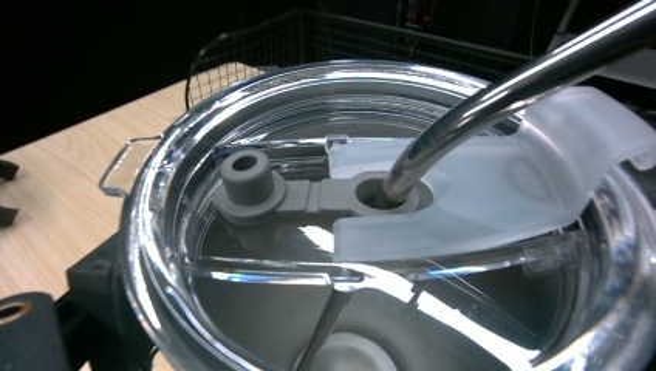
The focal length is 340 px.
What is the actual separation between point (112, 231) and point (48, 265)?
6.2 centimetres

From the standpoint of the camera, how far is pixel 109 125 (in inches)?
20.93

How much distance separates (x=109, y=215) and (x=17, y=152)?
0.758 feet

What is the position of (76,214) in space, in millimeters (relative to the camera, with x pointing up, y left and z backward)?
(-34, 294, -391)

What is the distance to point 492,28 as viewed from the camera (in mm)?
1589

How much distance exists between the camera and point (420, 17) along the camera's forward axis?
1813mm

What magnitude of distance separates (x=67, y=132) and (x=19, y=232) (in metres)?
0.213

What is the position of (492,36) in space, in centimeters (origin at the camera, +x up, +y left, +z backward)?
(71.6, -79.4, -160.5)

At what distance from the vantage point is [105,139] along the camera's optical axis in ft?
1.650

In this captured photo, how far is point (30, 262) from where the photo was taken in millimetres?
342

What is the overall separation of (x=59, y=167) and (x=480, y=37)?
5.847 ft

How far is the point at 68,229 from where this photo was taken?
1.223ft

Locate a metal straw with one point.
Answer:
(494, 93)

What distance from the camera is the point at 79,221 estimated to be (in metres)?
0.382

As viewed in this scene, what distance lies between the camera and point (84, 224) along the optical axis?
1.239 feet
